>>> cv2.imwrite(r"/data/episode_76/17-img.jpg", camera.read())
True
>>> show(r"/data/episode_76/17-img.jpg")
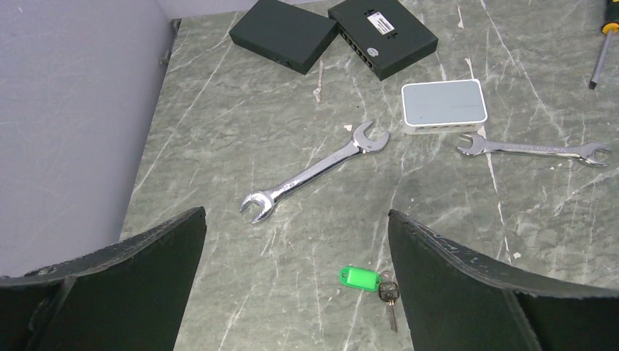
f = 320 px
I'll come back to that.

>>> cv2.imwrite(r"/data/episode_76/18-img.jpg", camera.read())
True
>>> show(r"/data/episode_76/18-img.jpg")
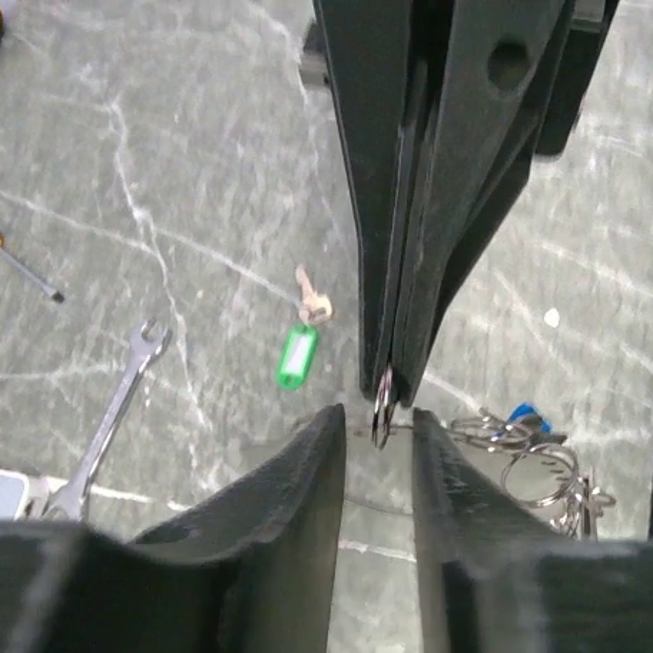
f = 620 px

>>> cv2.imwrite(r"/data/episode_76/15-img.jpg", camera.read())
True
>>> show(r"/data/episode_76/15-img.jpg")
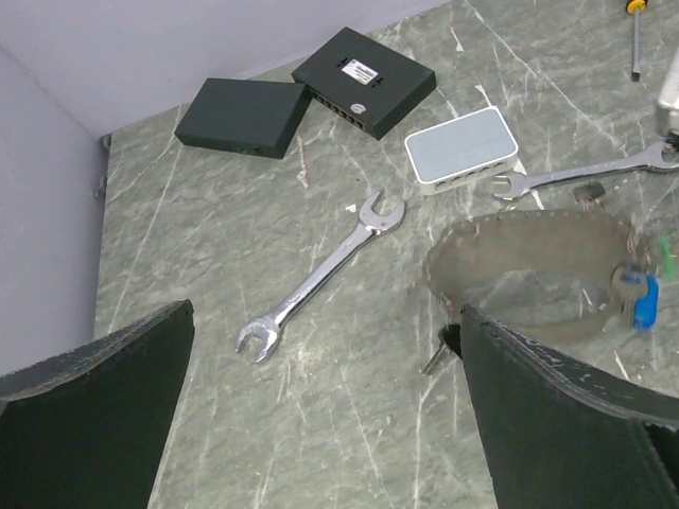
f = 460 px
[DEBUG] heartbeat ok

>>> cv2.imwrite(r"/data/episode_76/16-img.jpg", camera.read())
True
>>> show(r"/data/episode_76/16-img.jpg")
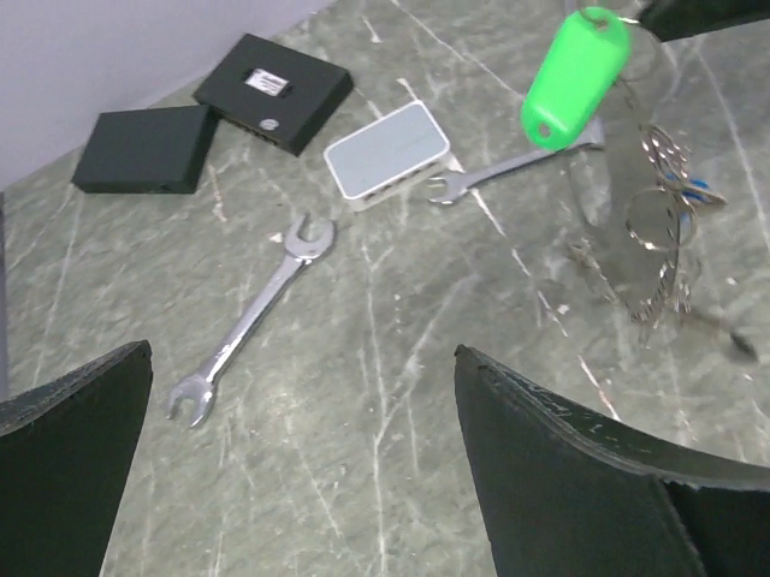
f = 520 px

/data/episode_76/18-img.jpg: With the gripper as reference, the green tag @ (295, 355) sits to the left.
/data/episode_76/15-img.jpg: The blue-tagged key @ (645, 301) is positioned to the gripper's right.
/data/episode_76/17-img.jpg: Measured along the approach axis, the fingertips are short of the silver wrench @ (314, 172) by 19.5 centimeters.
